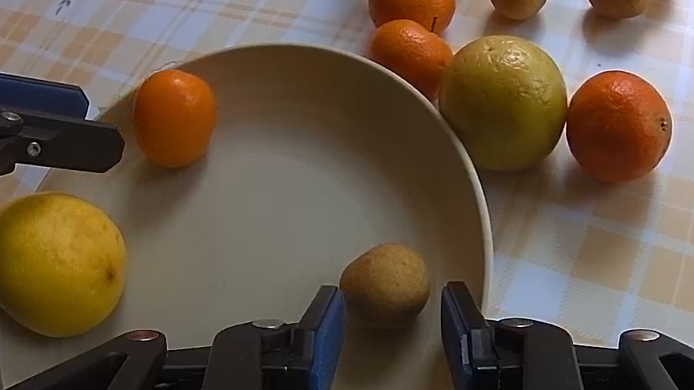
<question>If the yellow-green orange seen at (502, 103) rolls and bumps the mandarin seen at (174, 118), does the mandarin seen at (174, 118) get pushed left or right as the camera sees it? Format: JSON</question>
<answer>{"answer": "left"}</answer>
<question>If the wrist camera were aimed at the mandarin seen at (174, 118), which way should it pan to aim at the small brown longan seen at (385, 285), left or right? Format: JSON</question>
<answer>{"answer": "right"}</answer>
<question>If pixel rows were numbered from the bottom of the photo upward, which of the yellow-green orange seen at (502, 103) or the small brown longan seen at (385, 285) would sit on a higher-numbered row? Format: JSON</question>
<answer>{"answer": "the yellow-green orange"}</answer>
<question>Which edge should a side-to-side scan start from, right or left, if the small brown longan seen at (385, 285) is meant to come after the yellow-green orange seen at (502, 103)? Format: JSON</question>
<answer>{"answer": "right"}</answer>
